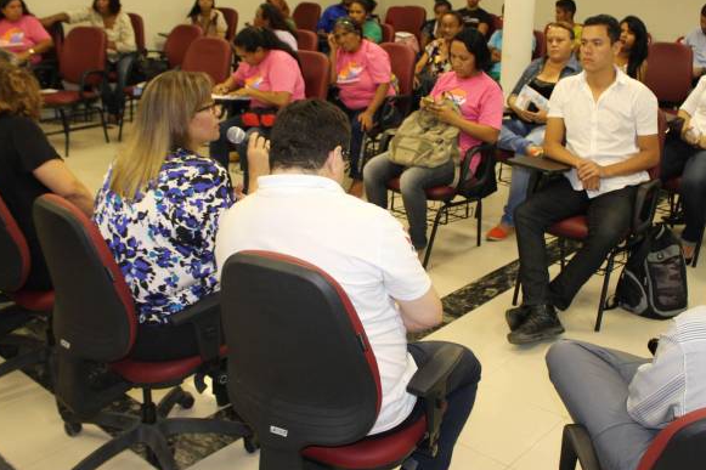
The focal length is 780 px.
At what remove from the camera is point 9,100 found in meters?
2.86

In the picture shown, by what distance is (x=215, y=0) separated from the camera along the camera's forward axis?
9057 mm

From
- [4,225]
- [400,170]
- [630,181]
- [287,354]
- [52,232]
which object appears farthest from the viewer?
[400,170]

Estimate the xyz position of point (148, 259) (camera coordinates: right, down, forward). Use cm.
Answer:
(-59, 7, 229)

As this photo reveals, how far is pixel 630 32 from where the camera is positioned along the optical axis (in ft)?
17.8

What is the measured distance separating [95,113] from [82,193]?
5.25m

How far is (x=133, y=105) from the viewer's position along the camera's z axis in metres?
7.92

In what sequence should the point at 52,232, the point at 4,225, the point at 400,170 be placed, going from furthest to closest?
the point at 400,170, the point at 4,225, the point at 52,232

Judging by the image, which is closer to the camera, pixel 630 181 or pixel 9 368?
pixel 9 368

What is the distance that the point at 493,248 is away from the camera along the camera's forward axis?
15.1 ft

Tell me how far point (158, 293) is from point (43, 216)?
38cm

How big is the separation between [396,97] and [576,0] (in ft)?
14.4

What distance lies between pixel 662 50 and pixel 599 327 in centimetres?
339

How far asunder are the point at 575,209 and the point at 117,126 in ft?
16.5

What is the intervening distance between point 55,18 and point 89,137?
1304 mm

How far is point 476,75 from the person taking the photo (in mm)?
4289

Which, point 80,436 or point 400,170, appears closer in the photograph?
point 80,436

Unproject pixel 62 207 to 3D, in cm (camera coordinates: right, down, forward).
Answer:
(-76, -7, 210)

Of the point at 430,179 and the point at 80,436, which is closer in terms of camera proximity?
the point at 80,436

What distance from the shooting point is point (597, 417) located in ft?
5.77

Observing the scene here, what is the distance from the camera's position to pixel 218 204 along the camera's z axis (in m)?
2.31

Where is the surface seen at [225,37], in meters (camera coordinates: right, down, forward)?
(-1.39, -2.16, 8.57)

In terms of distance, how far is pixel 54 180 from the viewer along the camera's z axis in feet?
9.22
